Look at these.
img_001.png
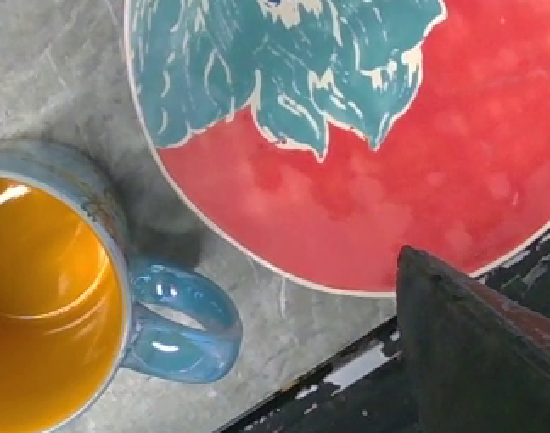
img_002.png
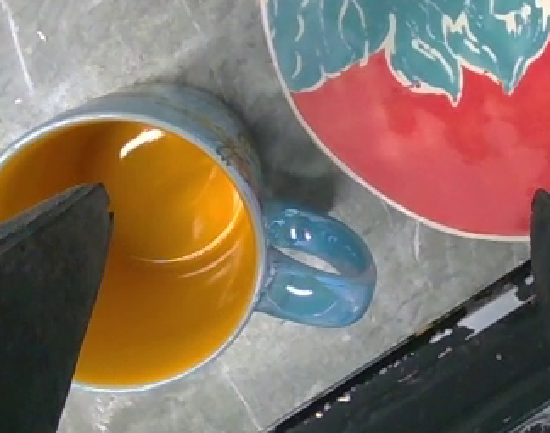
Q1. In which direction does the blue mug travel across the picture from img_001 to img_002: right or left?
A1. right

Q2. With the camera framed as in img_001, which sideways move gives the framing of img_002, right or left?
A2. left

